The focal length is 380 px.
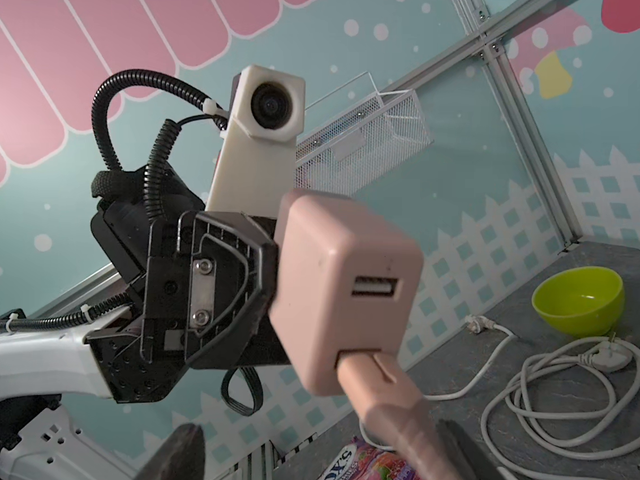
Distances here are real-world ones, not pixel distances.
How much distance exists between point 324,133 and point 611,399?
1.731ft

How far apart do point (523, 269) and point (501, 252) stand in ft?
0.212

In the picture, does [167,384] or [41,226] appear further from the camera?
[41,226]

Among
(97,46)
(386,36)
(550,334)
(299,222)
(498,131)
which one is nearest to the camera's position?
(299,222)

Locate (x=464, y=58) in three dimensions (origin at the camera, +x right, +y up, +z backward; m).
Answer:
(0.275, 0.321, -0.717)

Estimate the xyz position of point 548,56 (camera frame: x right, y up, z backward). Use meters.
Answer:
(0.387, 0.289, -0.639)

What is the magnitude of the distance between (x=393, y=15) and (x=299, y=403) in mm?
702

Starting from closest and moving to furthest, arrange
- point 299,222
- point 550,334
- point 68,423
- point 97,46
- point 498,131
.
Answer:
point 299,222 < point 68,423 < point 550,334 < point 97,46 < point 498,131

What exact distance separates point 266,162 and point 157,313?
0.295 ft

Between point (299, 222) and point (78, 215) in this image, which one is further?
point (78, 215)

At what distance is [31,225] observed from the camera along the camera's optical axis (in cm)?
62.8

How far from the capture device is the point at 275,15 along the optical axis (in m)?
0.659

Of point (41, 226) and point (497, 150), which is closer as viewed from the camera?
point (41, 226)

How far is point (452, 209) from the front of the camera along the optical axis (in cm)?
75.7

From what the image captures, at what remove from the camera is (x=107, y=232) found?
0.264 meters

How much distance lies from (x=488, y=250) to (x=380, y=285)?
2.499 ft

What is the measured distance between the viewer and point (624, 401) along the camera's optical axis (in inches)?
16.47

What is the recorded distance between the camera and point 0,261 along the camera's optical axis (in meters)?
0.626

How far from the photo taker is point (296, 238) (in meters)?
0.106

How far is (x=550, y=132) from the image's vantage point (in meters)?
0.719

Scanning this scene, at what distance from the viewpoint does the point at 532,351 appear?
0.568 meters

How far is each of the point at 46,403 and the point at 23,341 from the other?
0.090 meters

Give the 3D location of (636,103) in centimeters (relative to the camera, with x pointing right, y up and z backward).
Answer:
(46.3, 18.6, -55.3)
